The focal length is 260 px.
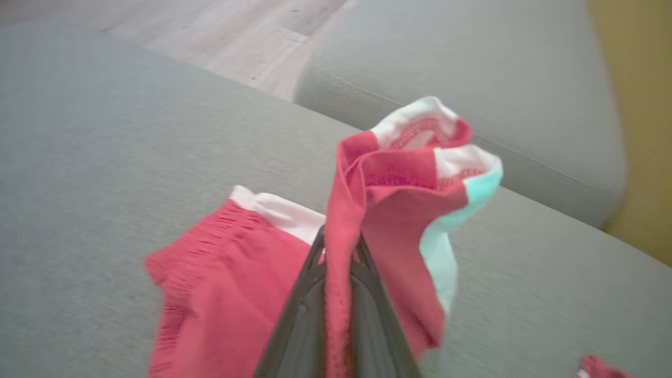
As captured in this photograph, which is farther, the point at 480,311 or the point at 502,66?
the point at 502,66

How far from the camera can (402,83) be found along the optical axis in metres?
0.389

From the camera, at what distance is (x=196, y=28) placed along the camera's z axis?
3.276ft

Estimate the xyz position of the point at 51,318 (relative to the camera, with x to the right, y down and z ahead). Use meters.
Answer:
(-0.193, 0.074, 0.164)

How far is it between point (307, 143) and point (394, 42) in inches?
11.14

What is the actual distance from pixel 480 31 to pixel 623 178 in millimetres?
342

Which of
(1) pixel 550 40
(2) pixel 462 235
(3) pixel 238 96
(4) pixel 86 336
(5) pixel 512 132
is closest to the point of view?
(4) pixel 86 336

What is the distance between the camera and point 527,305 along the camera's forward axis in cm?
20.9

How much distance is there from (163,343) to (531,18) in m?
0.801

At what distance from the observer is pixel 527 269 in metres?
0.228

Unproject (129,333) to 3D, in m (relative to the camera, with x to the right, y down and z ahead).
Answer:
(-0.136, 0.081, 0.165)

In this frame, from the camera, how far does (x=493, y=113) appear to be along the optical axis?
14.77 inches

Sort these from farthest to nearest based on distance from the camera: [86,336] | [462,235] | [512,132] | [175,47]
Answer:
[175,47]
[512,132]
[462,235]
[86,336]

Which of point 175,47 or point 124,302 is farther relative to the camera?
point 175,47

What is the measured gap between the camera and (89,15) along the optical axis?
0.982 meters

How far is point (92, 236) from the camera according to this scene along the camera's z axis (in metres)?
0.193

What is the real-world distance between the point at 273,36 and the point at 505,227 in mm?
1128

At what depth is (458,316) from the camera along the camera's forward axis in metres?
0.196

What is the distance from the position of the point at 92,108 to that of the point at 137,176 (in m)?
0.121

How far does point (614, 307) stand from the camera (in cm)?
22.4

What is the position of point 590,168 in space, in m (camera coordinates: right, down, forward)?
(0.374, -0.061, 0.366)

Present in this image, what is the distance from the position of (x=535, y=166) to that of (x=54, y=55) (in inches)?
26.41

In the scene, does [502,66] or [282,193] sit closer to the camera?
[282,193]
